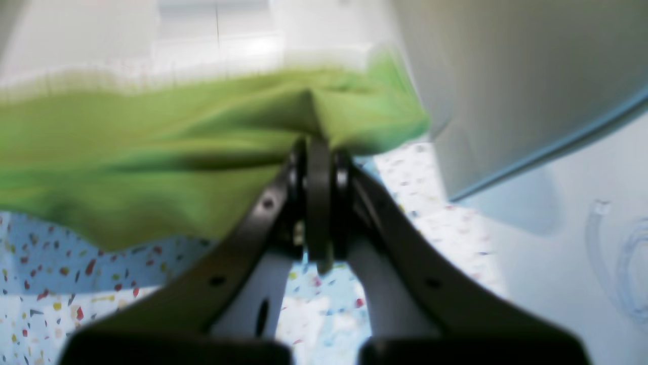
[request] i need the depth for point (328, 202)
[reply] around 9.3 cm
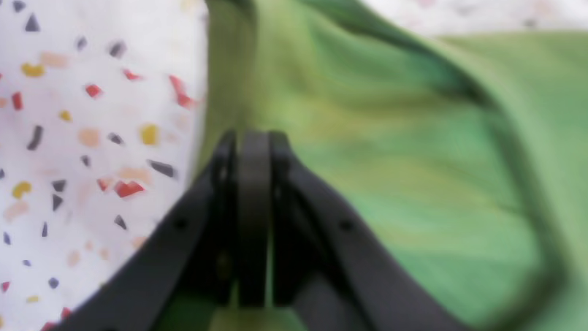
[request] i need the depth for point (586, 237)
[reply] around 19.8 cm
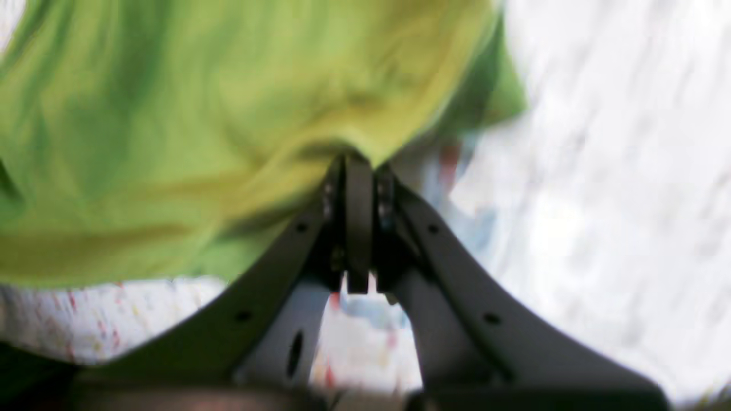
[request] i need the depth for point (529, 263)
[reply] around 17.6 cm
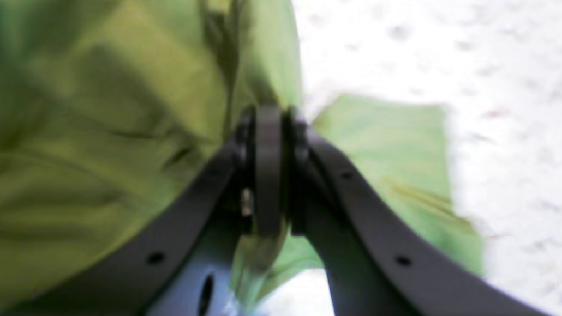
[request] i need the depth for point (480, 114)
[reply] around 24.2 cm
